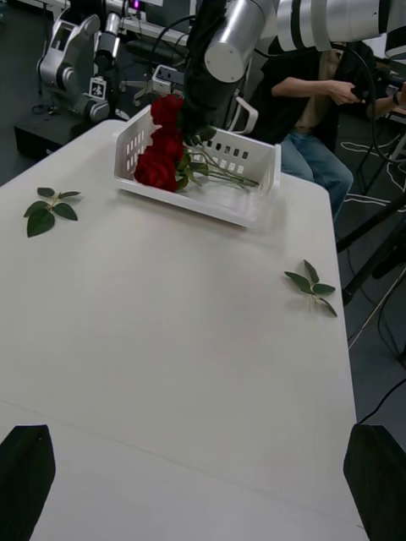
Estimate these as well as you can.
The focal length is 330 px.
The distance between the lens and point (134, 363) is 457 millimeters.
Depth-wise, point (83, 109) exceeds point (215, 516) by 1776 millimeters.
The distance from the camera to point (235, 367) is 488 millimeters.
